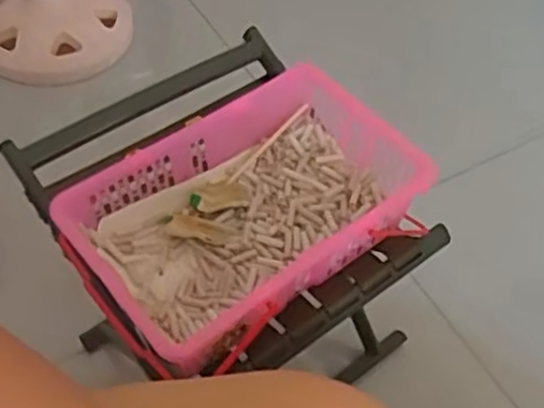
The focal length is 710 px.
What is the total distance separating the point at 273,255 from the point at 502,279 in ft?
2.026

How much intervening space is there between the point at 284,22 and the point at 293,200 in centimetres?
77.9

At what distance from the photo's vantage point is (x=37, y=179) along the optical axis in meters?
0.718

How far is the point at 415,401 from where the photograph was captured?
96.8cm

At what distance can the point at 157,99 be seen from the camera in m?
0.802

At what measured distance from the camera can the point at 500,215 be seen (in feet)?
3.946

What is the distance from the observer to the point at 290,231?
28.92 inches

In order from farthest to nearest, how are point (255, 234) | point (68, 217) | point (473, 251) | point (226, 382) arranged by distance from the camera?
point (473, 251) > point (255, 234) > point (68, 217) > point (226, 382)

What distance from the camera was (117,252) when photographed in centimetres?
71.7

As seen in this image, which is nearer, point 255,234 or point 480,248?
point 255,234

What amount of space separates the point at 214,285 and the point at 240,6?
890 mm

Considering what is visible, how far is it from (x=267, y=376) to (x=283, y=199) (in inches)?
12.87

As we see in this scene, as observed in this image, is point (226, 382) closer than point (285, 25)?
Yes

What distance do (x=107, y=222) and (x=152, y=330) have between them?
160mm

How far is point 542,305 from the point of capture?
1.206 metres

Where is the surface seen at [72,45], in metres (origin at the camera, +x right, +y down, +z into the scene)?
(-0.342, -0.271, 1.226)

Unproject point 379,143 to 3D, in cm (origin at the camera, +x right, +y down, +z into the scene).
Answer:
(11.4, -6.4, 75.5)

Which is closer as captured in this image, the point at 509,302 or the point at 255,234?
the point at 255,234

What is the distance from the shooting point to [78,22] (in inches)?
48.50

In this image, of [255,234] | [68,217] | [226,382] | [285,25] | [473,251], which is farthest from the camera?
[285,25]

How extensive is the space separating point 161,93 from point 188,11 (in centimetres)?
73.2

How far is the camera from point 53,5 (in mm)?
1237

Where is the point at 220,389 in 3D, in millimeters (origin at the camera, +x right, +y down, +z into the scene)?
(-32, 117, 450)
